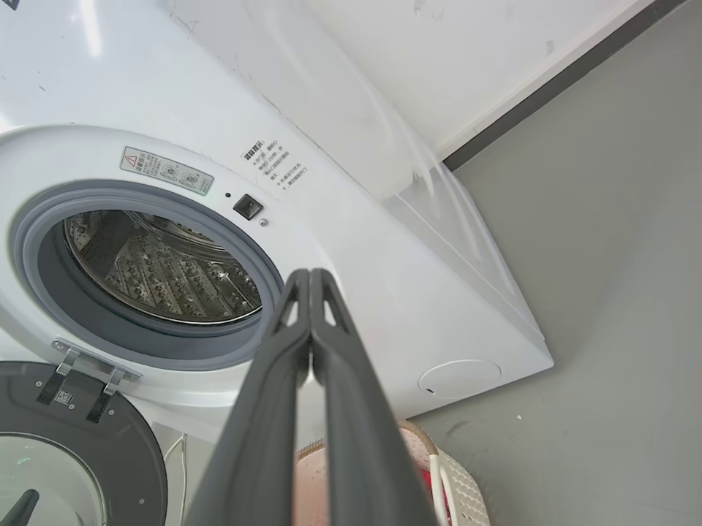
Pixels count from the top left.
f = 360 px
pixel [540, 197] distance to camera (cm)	73.1
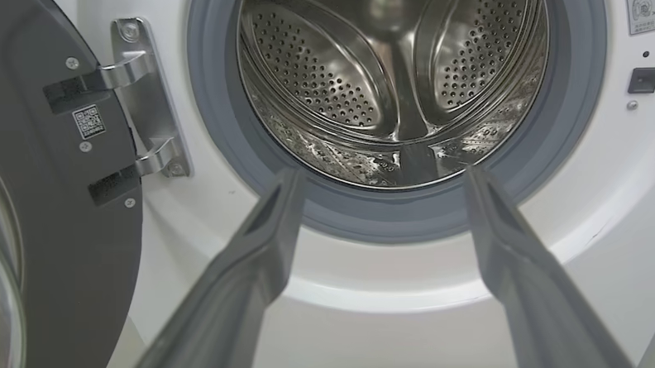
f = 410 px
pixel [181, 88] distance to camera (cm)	35.6
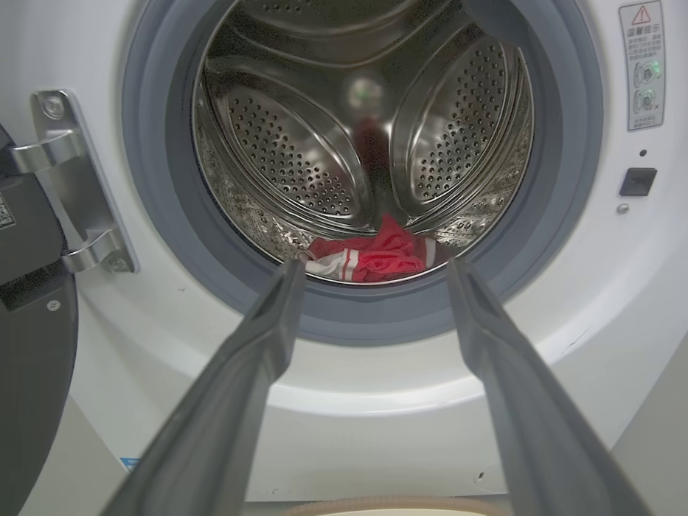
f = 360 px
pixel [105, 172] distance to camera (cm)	27.8
